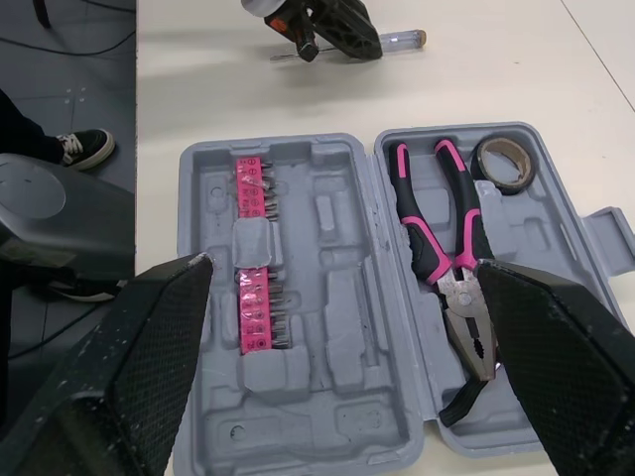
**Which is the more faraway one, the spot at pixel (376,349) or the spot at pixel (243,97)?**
Looks like the spot at pixel (243,97).

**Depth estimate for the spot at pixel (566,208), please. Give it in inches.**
10.4 inches from the camera.

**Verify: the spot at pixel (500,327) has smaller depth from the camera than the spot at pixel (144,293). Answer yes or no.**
No.

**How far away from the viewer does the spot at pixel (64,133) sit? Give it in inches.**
Looks like 42.9 inches.

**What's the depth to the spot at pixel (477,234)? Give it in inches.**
Its depth is about 9.2 inches.

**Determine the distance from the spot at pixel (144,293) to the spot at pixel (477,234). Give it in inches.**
roughly 8.3 inches

